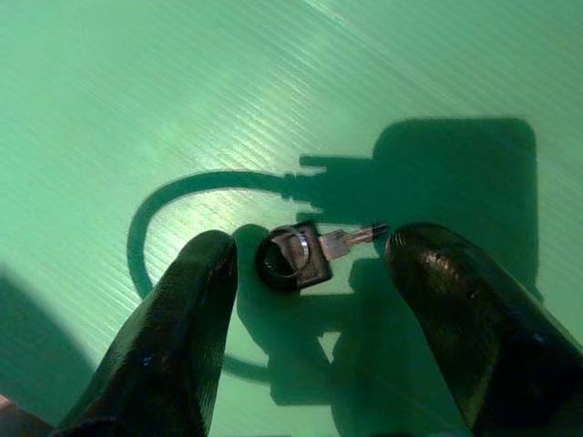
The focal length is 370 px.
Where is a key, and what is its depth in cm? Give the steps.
Position in the image: (294, 255)
Edges: (256, 266), (376, 238)
Size in the image = sqrt((376 - 256)^2 + (266 - 238)^2) = 123 px
Physical size ≈ 4.0 cm
Distance from the camera = focal length * physical size / size in the image = 370 * 4.0 / 123 = 12.0 cm
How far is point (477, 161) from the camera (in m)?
0.117
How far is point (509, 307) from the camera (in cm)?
6.5
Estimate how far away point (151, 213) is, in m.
0.124
